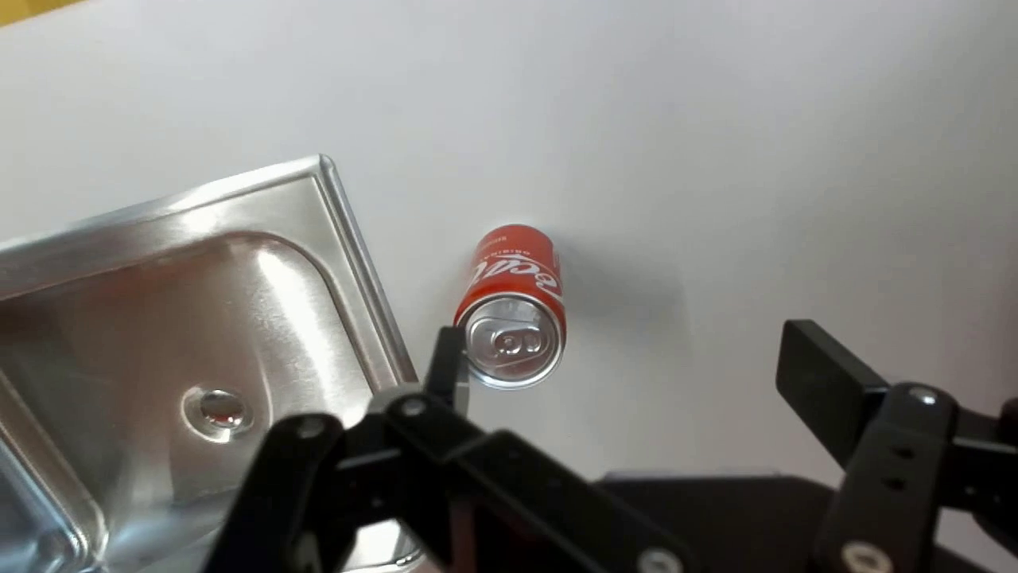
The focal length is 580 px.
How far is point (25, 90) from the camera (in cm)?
33.9
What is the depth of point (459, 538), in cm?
10.0
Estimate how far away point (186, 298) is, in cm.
50.7
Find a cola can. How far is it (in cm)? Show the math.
Location: (514, 270)
Edges: (454, 312), (563, 302)
Span in pixels = √((563 − 454)² + (312 − 302)²) = 109 px
True span ≈ 5.2 cm
Distance from the camera = focal length × true span ÷ span in pixels = 580 × 5.2 ÷ 109 = 27.7 cm
